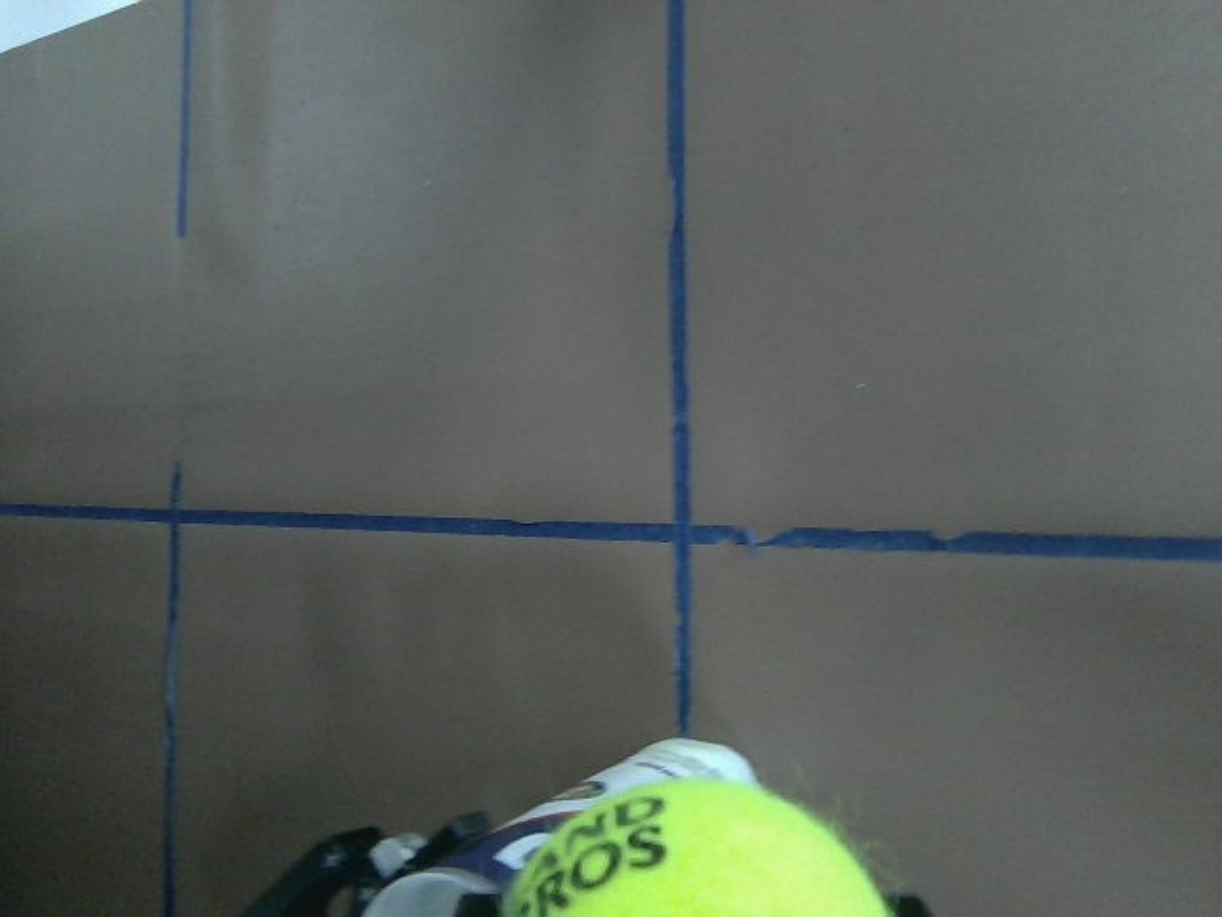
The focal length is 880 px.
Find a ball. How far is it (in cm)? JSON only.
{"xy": [676, 849], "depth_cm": 14.6}
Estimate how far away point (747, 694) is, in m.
0.446
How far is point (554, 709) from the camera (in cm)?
49.6
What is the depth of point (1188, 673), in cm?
36.3
